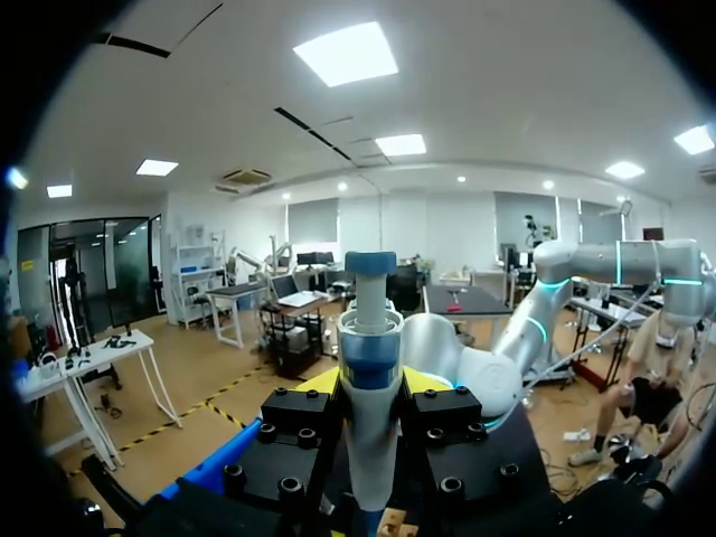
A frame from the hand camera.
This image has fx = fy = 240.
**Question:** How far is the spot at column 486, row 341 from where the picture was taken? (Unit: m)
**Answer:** approximately 2.829 m

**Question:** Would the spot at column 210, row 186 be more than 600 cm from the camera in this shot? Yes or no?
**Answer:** no

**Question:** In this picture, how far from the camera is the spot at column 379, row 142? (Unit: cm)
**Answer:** approximately 262.8 cm

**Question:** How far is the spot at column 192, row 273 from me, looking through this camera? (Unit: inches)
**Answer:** approximately 135.6 in

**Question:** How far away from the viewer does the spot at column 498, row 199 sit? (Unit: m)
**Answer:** approximately 4.555 m

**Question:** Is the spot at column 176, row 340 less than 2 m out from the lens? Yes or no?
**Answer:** no

